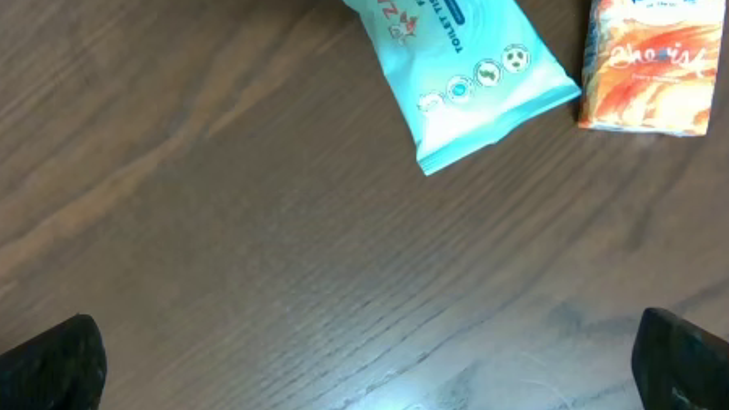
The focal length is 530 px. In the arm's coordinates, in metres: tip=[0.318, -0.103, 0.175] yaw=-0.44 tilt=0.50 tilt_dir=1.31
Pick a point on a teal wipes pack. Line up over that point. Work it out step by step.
Teal wipes pack: at (473, 73)
Spot straight below the gripper: (394, 256)
Offset right in the picture: about 0.037 m
Offset up in the picture: about 0.090 m
Picture right, in the arm's axes = (cos(yaw), sin(yaw)) = (cos(-0.44), sin(-0.44)) = (0.905, -0.426)
Picture up, in the arm's axes = (-sin(yaw), cos(yaw)) = (0.426, 0.905)
Move = offset right * picture right + offset up * picture up = 0.037 * (0.905, -0.426) + 0.090 * (0.426, 0.905) = (0.072, 0.066) m
Target = tip + move = (0.318, -0.103) + (0.072, 0.066) = (0.390, -0.037) m
Length of the move = sqrt(0.072^2 + 0.066^2) = 0.098 m
Lined up before the move (within 0.02 m)? 0.098 >= 0.02, so no
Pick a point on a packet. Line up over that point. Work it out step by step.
Packet: at (658, 10)
Spot straight below the gripper: (394, 256)
Offset right in the picture: about 0.120 m
Offset up in the picture: about 0.117 m
Picture right, in the arm's axes = (cos(yaw), sin(yaw)) = (cos(-0.44), sin(-0.44)) = (0.905, -0.426)
Picture up, in the arm's axes = (-sin(yaw), cos(yaw)) = (0.426, 0.905)
Move = offset right * picture right + offset up * picture up = 0.120 * (0.905, -0.426) + 0.117 * (0.426, 0.905) = (0.158, 0.055) m
Target = tip + move = (0.318, -0.103) + (0.158, 0.055) = (0.476, -0.048) m
Length of the move = sqrt(0.158^2 + 0.055^2) = 0.167 m
Lined up before the move (within 0.02 m)? 0.167 >= 0.02, so no
